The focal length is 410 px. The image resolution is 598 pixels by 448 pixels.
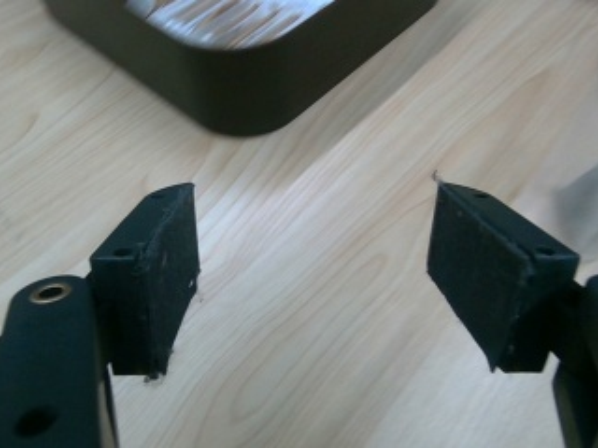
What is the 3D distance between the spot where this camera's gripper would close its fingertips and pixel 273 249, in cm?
10.0

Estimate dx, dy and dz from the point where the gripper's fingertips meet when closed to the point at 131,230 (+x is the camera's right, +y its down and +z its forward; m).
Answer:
(-0.042, -0.001, -0.028)

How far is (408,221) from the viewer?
0.220 meters

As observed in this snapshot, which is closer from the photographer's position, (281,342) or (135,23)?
(281,342)

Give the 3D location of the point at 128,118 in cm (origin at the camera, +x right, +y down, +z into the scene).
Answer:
(-11.0, -6.8, 25.6)

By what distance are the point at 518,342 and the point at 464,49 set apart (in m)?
0.277

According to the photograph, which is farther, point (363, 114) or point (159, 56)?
point (363, 114)

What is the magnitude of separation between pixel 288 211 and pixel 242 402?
0.323 feet

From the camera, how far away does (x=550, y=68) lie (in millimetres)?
290

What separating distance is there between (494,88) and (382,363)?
205mm

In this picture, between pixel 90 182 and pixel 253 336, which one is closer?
pixel 253 336

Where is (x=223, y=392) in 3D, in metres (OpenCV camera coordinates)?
(-0.033, 0.073, 0.173)

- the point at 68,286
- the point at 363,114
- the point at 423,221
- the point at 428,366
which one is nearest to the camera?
the point at 68,286

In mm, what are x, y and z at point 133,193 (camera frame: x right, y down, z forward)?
(-94, -17, 227)

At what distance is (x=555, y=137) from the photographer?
0.254 meters

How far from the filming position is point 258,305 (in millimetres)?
194

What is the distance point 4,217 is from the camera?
0.708ft

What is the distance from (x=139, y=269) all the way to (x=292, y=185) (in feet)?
0.531

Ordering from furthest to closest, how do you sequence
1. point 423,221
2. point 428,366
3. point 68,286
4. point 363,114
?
1. point 363,114
2. point 423,221
3. point 428,366
4. point 68,286

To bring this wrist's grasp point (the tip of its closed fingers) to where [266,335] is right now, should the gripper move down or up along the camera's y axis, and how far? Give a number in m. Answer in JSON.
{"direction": "down", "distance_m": 0.049}

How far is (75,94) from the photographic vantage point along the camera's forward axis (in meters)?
0.268

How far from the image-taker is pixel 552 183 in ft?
0.771

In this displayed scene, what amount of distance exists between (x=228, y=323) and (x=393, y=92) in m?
0.186

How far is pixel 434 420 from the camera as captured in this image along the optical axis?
17.0cm

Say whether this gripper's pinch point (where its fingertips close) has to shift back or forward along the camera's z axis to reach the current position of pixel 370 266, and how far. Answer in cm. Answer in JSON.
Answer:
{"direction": "forward", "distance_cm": 9.4}

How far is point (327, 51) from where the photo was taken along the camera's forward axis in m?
0.242

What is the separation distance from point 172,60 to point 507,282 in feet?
0.684
